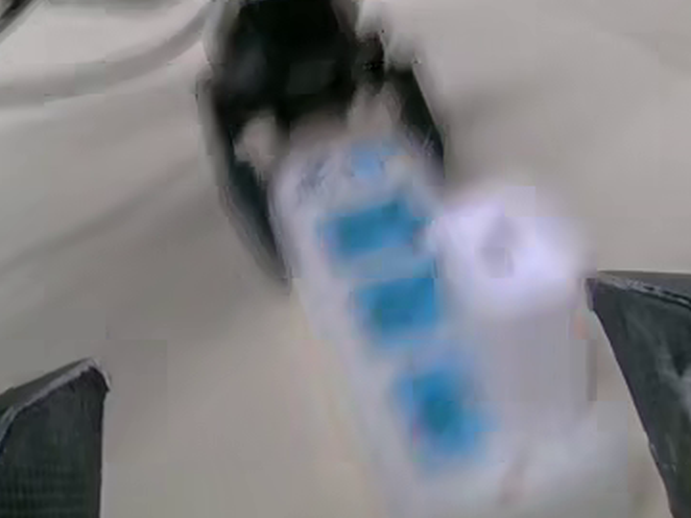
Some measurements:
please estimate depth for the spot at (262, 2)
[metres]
About 0.270 m from the camera.

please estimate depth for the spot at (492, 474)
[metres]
About 0.182 m from the camera.

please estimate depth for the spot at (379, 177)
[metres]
About 0.261 m from the camera.

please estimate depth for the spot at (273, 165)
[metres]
About 0.286 m from the camera.

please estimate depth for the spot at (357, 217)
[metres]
About 0.246 m from the camera.

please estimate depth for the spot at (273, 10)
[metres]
About 0.273 m from the camera.

